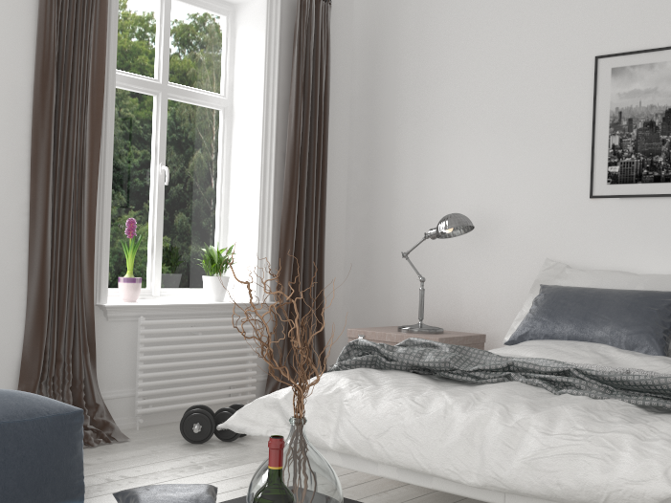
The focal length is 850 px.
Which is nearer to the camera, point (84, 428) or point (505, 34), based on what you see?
point (84, 428)

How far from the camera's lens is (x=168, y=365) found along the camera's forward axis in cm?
467

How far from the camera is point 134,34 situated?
16.5 feet

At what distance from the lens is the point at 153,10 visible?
513cm

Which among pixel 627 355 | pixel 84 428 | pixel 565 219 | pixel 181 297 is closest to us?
pixel 627 355

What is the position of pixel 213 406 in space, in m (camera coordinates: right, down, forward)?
(-0.73, 0.93, 5.06)

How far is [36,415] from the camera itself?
2.99 metres

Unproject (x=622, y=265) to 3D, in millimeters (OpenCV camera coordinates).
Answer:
(1597, 78, 4725)

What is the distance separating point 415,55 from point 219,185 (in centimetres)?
156

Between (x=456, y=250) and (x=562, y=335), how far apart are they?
4.37 ft

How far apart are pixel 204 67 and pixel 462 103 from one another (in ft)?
5.46

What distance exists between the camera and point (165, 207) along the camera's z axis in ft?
17.1

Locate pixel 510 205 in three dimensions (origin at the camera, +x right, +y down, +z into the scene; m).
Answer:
(1.07, -0.28, 5.18)

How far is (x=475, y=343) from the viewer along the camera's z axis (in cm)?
494

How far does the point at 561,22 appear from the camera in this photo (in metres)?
5.01

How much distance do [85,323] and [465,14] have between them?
9.96 ft

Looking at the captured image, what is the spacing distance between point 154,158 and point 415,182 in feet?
5.59

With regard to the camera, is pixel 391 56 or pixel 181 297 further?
pixel 391 56

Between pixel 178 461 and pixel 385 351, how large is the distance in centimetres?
120

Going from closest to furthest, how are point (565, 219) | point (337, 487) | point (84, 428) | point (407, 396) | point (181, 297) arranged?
1. point (337, 487)
2. point (407, 396)
3. point (84, 428)
4. point (565, 219)
5. point (181, 297)

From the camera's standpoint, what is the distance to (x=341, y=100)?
5.94 metres

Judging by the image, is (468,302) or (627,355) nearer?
(627,355)

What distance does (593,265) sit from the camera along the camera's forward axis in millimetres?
4828
